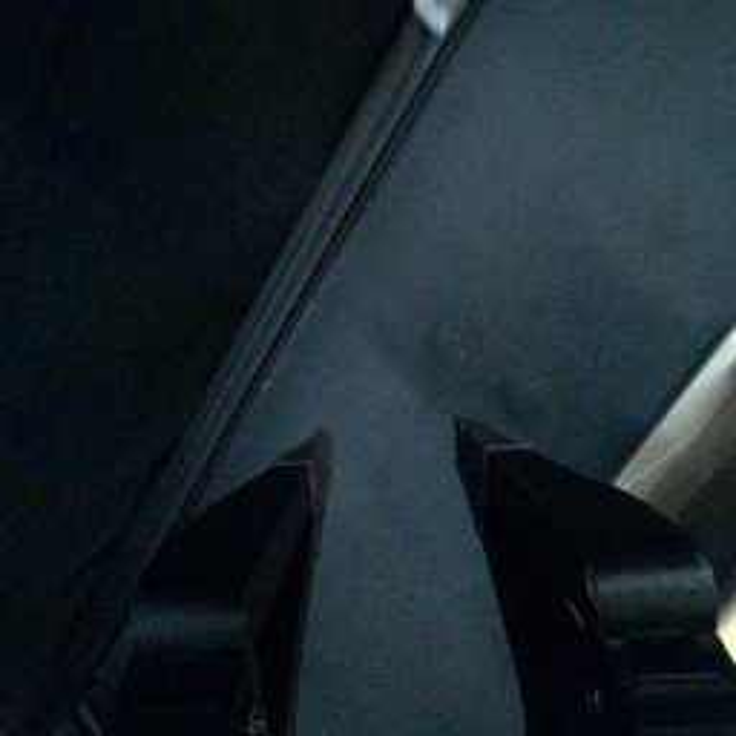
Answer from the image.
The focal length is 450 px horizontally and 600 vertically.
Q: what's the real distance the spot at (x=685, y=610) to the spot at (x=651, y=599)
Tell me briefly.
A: 0.2 inches or so.
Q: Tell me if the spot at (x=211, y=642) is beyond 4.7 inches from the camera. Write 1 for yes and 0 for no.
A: 0
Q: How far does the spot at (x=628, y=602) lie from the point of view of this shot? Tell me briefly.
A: Close to 2.7 inches.
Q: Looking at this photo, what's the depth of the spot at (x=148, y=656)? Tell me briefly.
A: The spot at (x=148, y=656) sits about 2.8 inches away.
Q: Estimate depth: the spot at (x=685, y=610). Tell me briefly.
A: That's 2.7 inches.
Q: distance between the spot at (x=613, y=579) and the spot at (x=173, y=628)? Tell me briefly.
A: It comes to 2.7 inches.
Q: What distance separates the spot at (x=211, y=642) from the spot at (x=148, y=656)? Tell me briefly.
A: It comes to 0.4 inches.
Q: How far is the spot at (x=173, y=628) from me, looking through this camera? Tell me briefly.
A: Roughly 2.8 inches.
